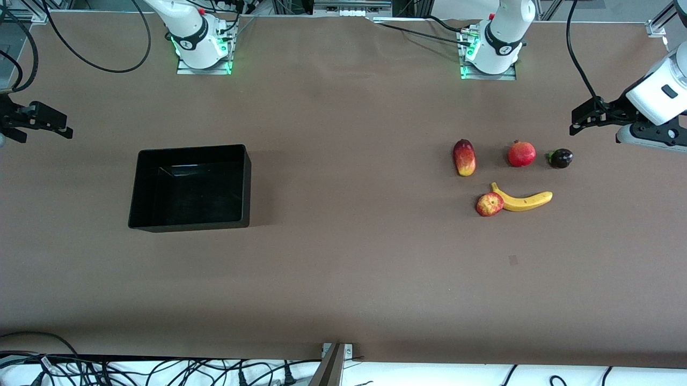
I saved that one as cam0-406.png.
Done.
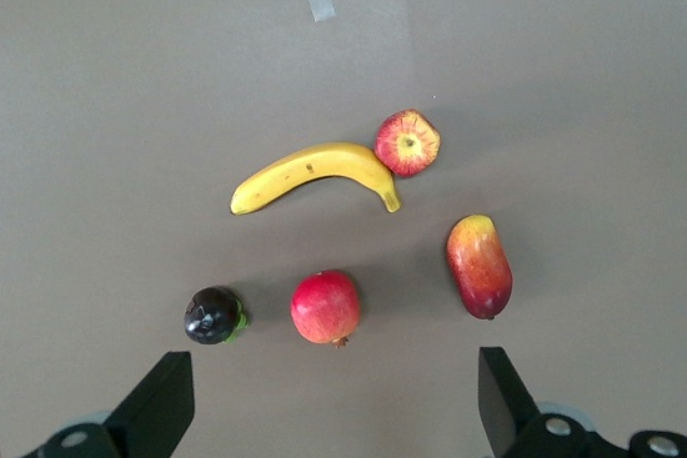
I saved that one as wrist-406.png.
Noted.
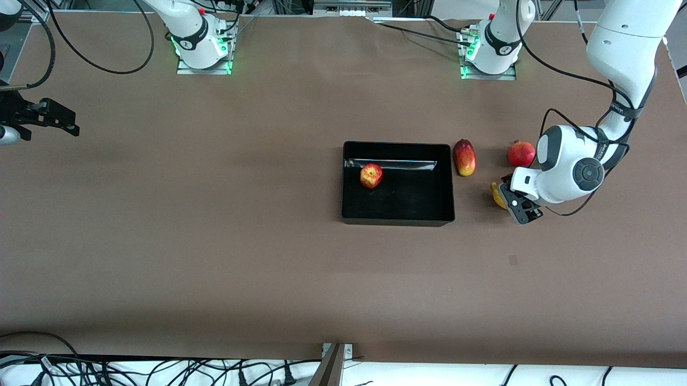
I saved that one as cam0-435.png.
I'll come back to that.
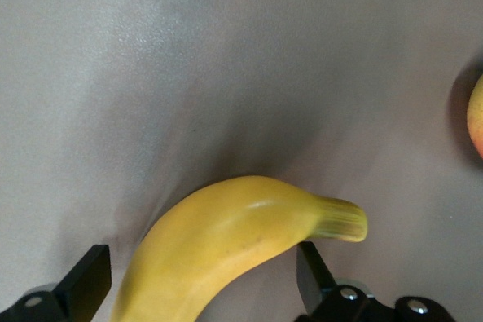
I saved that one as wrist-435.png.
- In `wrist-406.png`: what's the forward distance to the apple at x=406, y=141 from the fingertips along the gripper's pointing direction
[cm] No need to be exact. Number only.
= 34
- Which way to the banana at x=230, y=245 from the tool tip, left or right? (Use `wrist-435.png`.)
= right
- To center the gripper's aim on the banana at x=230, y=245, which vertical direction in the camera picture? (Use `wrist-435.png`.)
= up
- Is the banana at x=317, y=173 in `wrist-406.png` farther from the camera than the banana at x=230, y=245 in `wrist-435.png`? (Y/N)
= Y
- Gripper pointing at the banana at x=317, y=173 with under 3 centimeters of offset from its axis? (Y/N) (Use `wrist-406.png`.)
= N
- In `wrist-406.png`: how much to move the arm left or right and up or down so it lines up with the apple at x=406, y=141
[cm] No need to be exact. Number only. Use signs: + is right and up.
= (5, 7)
